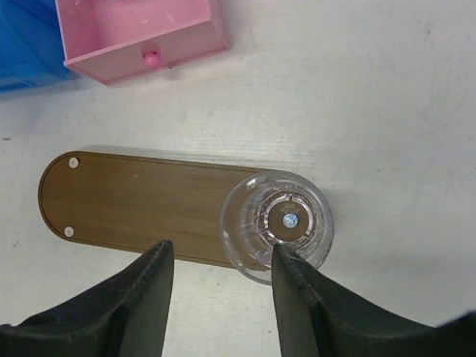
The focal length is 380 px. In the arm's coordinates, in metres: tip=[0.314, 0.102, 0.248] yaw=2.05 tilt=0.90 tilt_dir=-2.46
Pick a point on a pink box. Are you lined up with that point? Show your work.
Pink box: at (184, 8)
Spot straight below the gripper: (280, 223)
Gap right in the image ≈ -0.103 m
Gap up in the image ≈ 0.228 m
Image right, in the arm's axes = (cos(yaw), sin(yaw)) = (cos(2.05), sin(2.05)) = (-0.461, 0.887)
Image up, in the arm's axes = (-sin(yaw), cos(yaw)) = (-0.887, -0.461)
Move = gap right * image right + gap up * image up = -0.103 * (-0.461, 0.887) + 0.228 * (-0.887, -0.461) = (-0.155, -0.196) m
Target = tip + move = (0.314, 0.102) + (-0.155, -0.196) = (0.159, -0.094) m
Length of the move = sqrt((-0.155)^2 + (-0.196)^2) = 0.250 m
Lined up (within 0.02 m)? 0.250 >= 0.02, so no
